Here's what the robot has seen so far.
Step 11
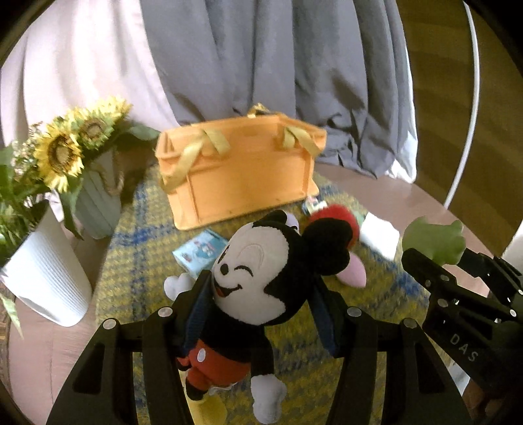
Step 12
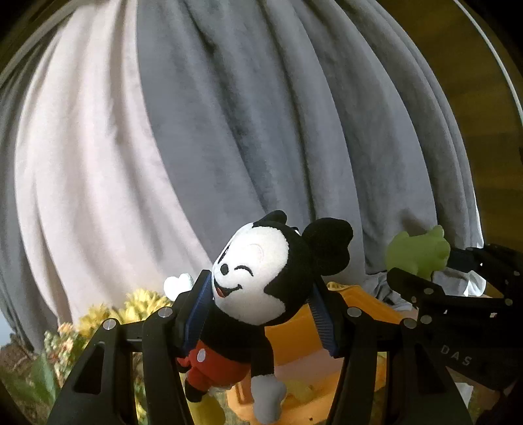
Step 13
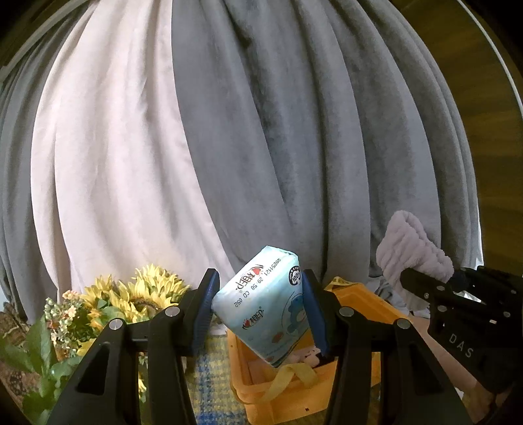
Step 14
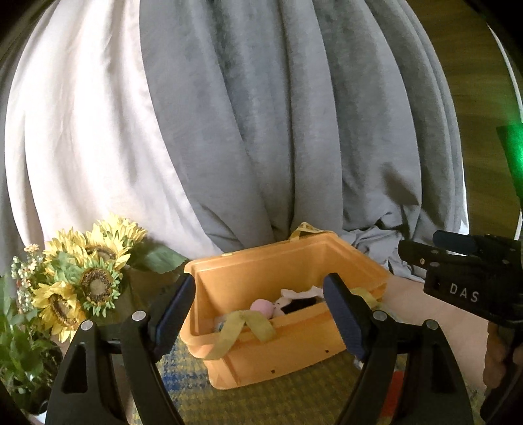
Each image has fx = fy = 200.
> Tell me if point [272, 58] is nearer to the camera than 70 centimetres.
Yes
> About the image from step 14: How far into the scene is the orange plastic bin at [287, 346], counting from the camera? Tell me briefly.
Approximately 23.5 centimetres.
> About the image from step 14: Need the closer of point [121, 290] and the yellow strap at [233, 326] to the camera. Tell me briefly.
Should be the yellow strap at [233, 326].
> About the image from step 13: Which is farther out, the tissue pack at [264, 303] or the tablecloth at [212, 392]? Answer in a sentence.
The tablecloth is further away.
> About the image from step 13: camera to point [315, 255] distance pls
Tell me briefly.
Looks like 41.2 centimetres.
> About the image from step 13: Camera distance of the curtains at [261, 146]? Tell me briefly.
32.2 centimetres from the camera.
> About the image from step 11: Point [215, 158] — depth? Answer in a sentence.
It's 27.8 centimetres away.
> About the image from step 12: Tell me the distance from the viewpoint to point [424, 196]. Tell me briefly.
Somewhere near 32.2 centimetres.
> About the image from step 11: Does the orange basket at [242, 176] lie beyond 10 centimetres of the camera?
Yes
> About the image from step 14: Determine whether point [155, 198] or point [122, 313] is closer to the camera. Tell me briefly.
point [122, 313]
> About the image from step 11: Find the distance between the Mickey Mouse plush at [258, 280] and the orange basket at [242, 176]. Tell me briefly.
Close to 25.5 centimetres.
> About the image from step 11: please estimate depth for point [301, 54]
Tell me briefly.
Maybe 39.5 centimetres.
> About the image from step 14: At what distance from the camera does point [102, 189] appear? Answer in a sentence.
It's roughly 30.5 centimetres from the lens.
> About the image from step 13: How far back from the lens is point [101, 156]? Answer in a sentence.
The depth is 30.1 centimetres.
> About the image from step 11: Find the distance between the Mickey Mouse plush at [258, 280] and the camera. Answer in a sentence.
The camera is 9.0 centimetres from the Mickey Mouse plush at [258, 280].
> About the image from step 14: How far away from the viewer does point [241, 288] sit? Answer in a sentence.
I'd estimate 37.5 centimetres.
